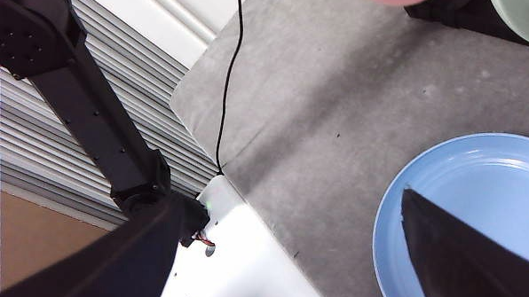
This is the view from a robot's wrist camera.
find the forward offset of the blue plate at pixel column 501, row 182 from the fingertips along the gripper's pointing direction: 8.4 inches from the fingertips.
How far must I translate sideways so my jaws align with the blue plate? 7.6 inches right or so.
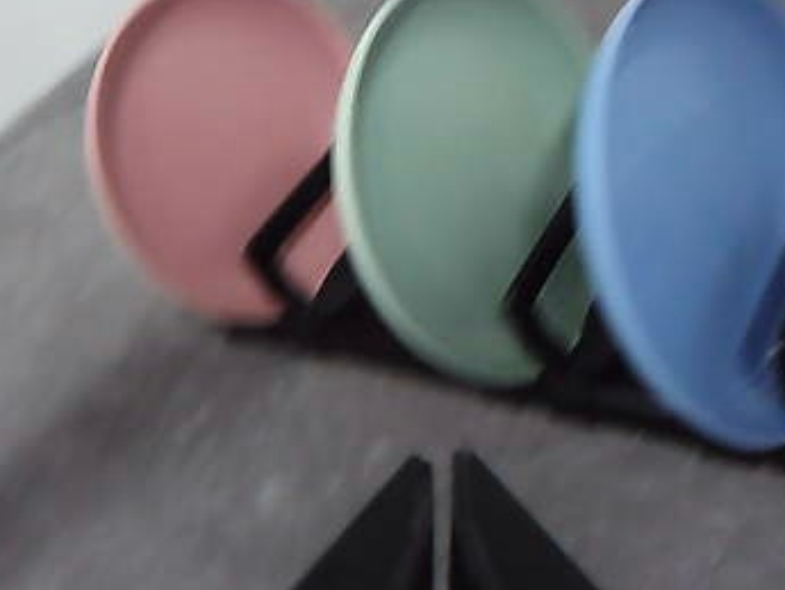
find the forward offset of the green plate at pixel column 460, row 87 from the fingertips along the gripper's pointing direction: 14.9 inches from the fingertips.
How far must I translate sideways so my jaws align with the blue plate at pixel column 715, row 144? 4.7 inches right or so.
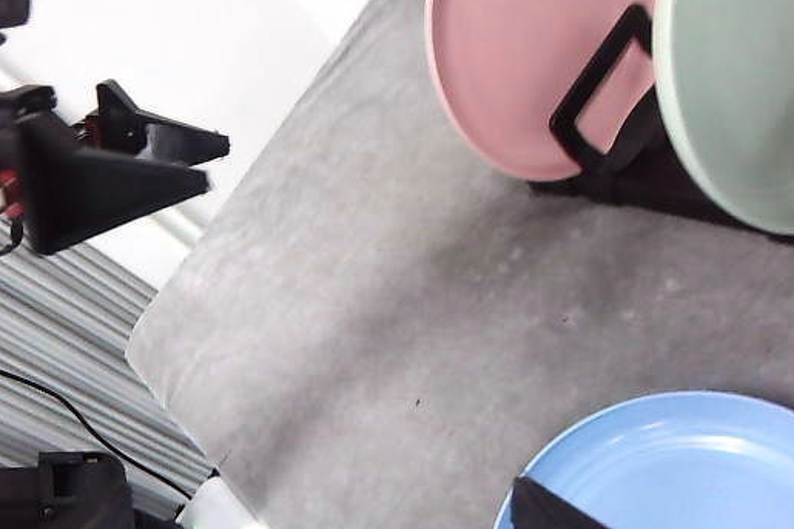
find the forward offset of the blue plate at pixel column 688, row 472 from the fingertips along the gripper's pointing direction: 8.4 inches from the fingertips.
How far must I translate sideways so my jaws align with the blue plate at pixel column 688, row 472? 7.7 inches right or so.
